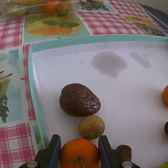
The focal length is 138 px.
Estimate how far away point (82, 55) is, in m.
0.188
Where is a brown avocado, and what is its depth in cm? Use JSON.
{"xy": [78, 100], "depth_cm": 13.0}
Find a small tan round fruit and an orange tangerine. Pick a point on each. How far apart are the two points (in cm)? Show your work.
Small tan round fruit: at (91, 127), depth ≈ 12.6 cm
Orange tangerine: at (78, 160), depth ≈ 10.0 cm
Gap across the image ≈ 2.5 cm
Depth gap = 12.6 - 10.0 = 2.6 cm
Distance = √(gap across the image² + depth gap²) = √(2.5² + 2.6²) = 3.6 cm
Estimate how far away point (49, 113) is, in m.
0.147
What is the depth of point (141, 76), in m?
0.190
